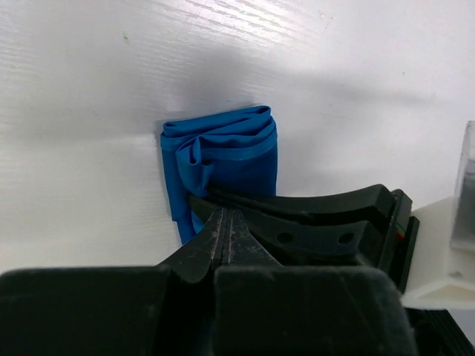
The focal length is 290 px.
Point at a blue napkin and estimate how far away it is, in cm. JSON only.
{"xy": [226, 150], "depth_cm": 17.8}
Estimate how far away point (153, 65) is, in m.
0.155
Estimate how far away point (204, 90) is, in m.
0.176
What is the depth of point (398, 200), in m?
0.145
